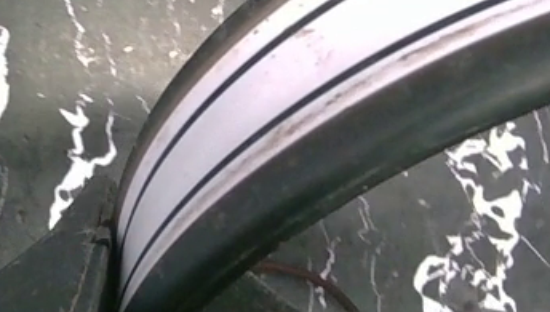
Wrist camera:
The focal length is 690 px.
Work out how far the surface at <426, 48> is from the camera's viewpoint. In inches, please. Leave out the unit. 2.9
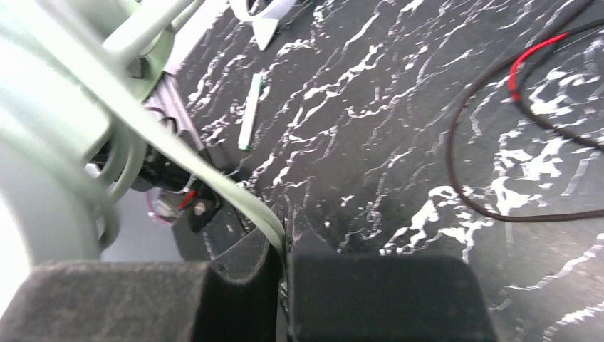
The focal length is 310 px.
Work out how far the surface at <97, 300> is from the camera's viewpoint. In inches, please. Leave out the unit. 1.2
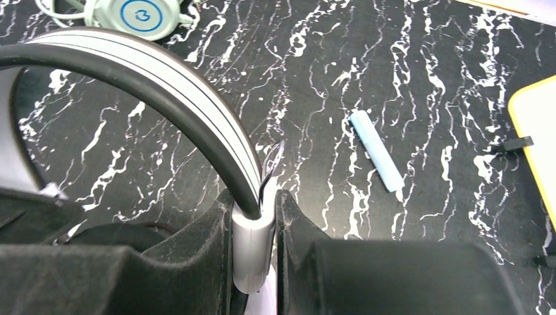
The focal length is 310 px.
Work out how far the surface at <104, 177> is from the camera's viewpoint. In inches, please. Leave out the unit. 15.1
